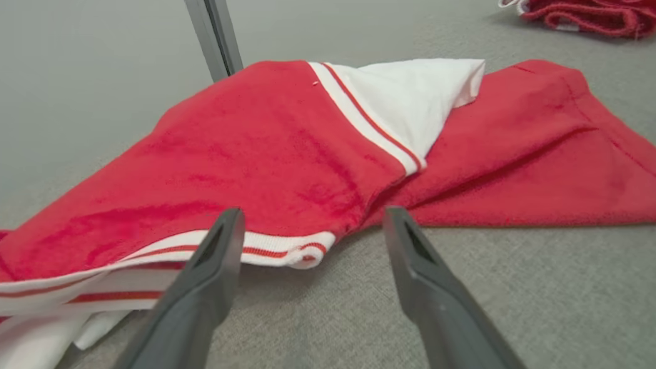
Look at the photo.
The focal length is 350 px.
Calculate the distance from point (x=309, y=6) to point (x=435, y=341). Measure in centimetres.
around 70.2 centimetres

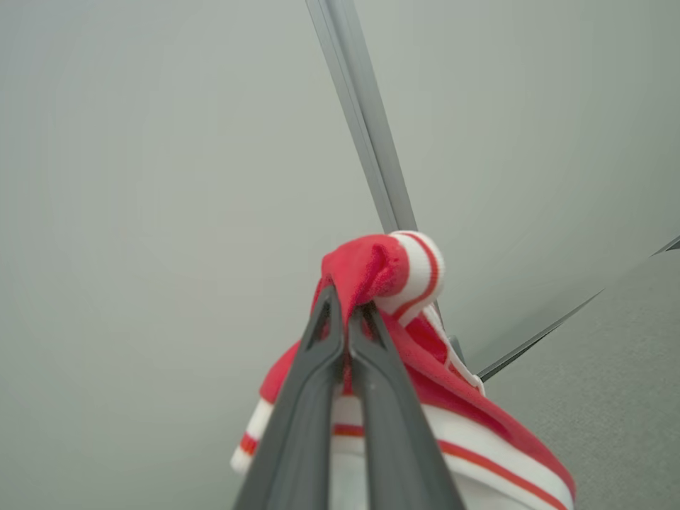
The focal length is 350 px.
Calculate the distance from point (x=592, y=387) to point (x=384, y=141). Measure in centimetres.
around 46.5 centimetres

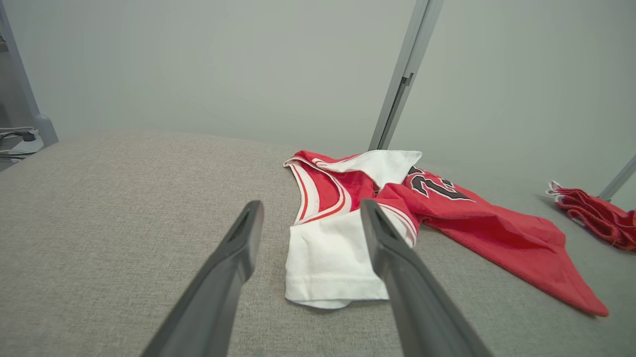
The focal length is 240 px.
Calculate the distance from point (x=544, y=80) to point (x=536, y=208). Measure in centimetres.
around 55.8 centimetres

